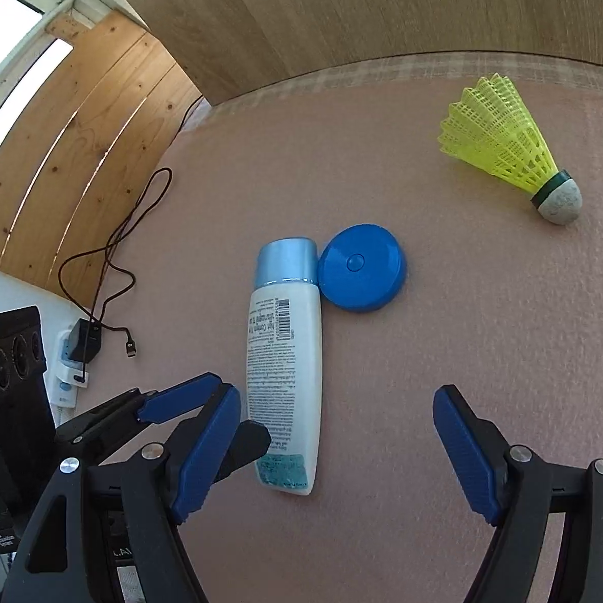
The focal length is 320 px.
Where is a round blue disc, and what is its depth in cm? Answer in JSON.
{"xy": [362, 268], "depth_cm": 16.8}
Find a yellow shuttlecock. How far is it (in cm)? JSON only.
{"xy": [508, 144], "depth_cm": 12.1}
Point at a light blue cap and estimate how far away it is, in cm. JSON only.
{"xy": [287, 262], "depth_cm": 17.6}
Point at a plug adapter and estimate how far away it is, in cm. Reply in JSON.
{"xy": [86, 341], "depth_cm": 32.5}
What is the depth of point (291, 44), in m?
0.26
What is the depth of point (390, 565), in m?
0.12
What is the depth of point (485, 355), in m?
0.14
